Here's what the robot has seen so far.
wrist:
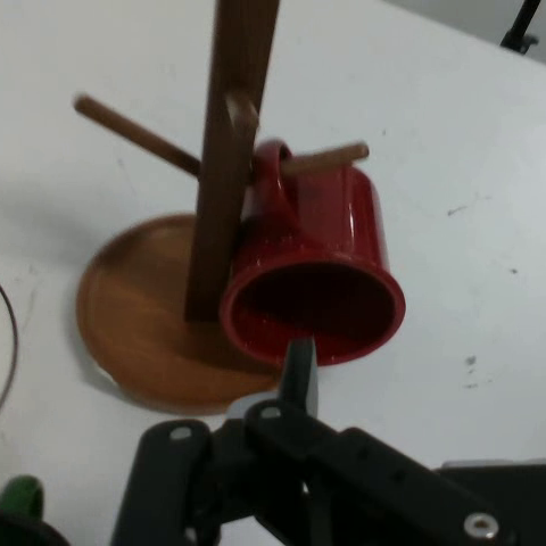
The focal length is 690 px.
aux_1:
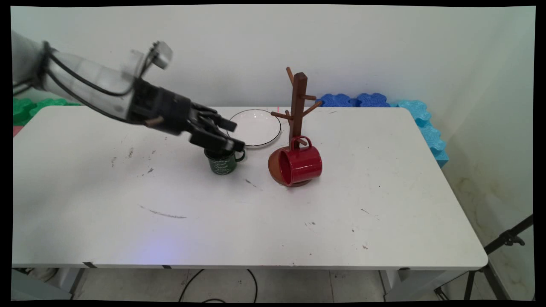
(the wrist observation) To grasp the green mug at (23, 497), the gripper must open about 1.9 centimetres.
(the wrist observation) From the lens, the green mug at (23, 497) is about 30.8 centimetres away.
